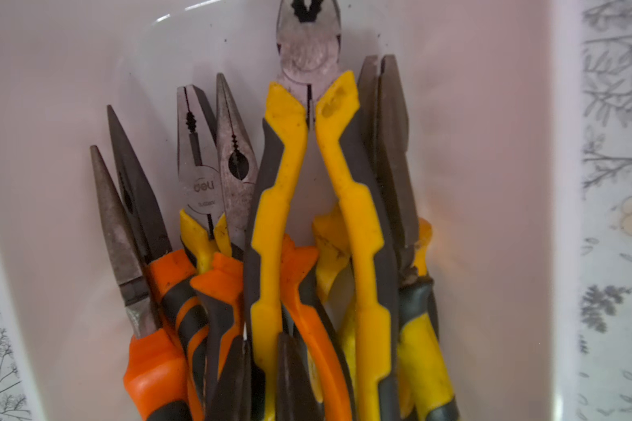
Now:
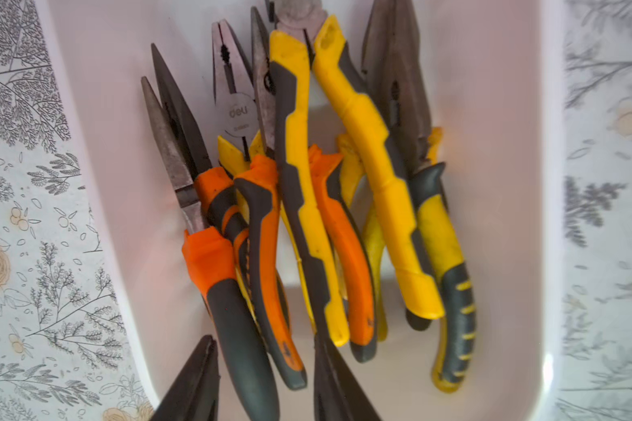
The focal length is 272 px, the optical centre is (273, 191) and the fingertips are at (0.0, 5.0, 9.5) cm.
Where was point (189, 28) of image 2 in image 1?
[154, 88]
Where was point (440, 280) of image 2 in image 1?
[424, 418]
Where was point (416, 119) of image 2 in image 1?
[402, 228]
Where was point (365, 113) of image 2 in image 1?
[359, 211]
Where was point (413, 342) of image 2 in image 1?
out of view
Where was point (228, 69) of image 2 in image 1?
[194, 138]
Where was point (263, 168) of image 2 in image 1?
[225, 273]
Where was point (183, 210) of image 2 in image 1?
[128, 308]
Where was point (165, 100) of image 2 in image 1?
[119, 170]
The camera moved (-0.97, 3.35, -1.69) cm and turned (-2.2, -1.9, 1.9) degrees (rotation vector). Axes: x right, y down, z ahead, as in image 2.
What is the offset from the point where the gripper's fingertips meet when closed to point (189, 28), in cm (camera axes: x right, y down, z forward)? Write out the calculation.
Match in image 1: (154, 88)
Lens distortion: small
Without the rotation = (154, 88) rotated by (2.2, 1.9, -1.9) degrees = (159, 81)
Disparity in y = 81 − 28 = 53 px
Pixels from centre = 81 − 191 = -110 px
Depth = (focal length × move down − pixels from centre × move ahead) ÷ disparity = (272 × 3.35 − (-110) × (-1.69)) ÷ 53 = (911.2 − 185.9) ÷ 53 = 725.3 ÷ 53 = 13.7 cm
Right of the camera ≈ -4.2 cm
Down from the camera ≈ -7.7 cm
From the fingertips = (right, down, depth) − fingertips = (-4.2, -7.7, 13.7) − (0.0, 5.0, 9.5) = (-4.2, -12.7, 4.2) cm
Between the fingers? no
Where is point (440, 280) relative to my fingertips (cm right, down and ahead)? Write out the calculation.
Match in image 1: (424, 418)
Lens distortion: small
Without the rotation = (424, 418) rotated by (2.2, 1.9, -1.9) degrees = (438, 400)
Disparity in y = 400 − 280 = 120 px
Pixels from centre = 400 − 191 = 209 px
Depth = (focal length × move down − pixels from centre × move ahead) ÷ disparity = (272 × 3.35 − 209 × (-1.69)) ÷ 120 = (911.2 − (-353.21)) ÷ 120 = 1264.41 ÷ 120 = 10.5 cm
Right of the camera ≈ 6.5 cm
Down from the camera ≈ 3.2 cm
From the fingertips = (right, down, depth) − fingertips = (6.5, 3.2, 10.5) − (0.0, 5.0, 9.5) = (6.5, -1.8, 1.0) cm
Between the fingers? no
